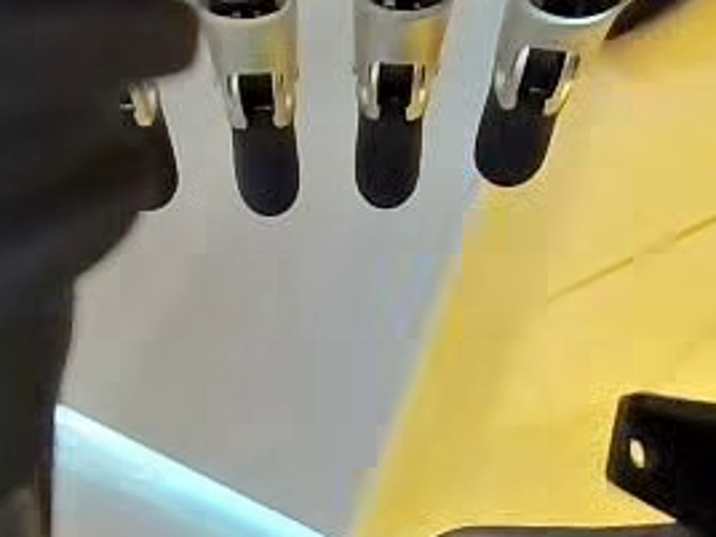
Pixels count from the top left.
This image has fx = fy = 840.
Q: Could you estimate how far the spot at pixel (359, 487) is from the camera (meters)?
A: 0.710 m
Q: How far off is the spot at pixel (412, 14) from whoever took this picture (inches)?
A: 6.4 in
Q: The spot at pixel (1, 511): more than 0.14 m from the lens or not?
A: no
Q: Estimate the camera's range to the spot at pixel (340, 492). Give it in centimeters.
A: 70.7 cm
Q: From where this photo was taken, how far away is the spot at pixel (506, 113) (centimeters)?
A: 18.0 cm
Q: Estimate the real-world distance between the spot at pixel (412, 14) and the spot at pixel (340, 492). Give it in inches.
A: 23.4 in
